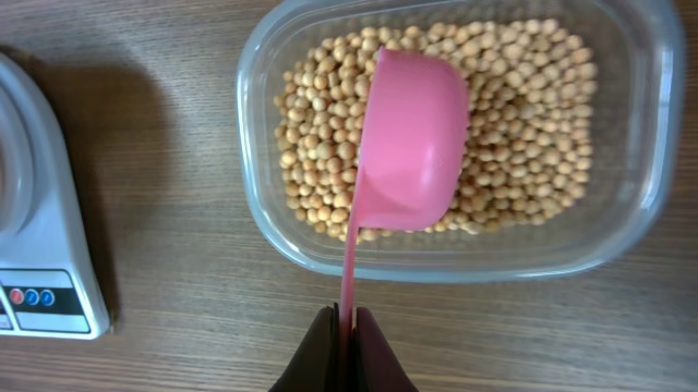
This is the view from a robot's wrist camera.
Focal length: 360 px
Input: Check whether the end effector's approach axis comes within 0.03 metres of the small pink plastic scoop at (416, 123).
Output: no
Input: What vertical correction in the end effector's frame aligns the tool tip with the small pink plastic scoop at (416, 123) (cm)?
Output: up by 4.6 centimetres
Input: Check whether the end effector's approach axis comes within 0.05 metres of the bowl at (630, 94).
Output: no
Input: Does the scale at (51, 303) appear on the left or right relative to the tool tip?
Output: left
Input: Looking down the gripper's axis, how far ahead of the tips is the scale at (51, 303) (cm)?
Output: 12.9 centimetres
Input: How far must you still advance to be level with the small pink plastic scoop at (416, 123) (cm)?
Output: 3.7 centimetres
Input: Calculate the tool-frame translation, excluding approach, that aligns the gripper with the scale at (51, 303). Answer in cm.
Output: left by 21.8 centimetres; down by 10.9 centimetres
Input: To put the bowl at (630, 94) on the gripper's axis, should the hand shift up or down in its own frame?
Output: up
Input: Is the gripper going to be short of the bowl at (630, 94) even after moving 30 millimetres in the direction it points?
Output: yes
